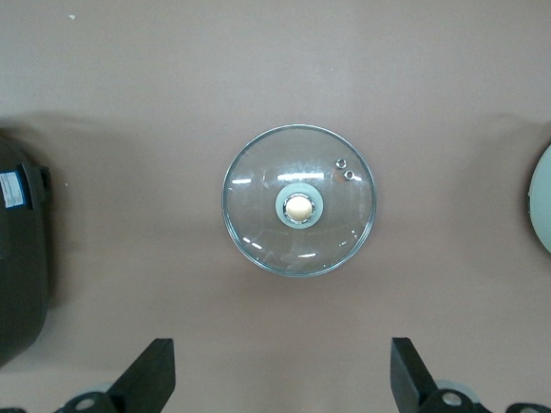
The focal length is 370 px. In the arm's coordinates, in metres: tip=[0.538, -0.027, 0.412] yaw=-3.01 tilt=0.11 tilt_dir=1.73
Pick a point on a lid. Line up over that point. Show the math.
Lid: at (298, 197)
Going straight down, the gripper lands at: (298, 200)
Gap right in the picture ≈ 0.000 m
Gap up in the picture ≈ 0.004 m
Picture right, in the arm's axes = (cos(yaw), sin(yaw)) = (cos(-3.01), sin(-3.01)) = (-0.991, -0.131)
Picture up, in the arm's axes = (-sin(yaw), cos(yaw)) = (0.131, -0.991)
Move = gap right · picture right + gap up · picture up = 0.000 · (-0.991, -0.131) + 0.004 · (0.131, -0.991) = (0.001, -0.004) m
New position = tip + move = (0.538, -0.027) + (0.001, -0.004) = (0.539, -0.031) m
Distance to move = √(0.001² + (-0.004)²) = 0.004 m
Lined up before the move (within 0.02 m)? 0.004 < 0.02, so yes
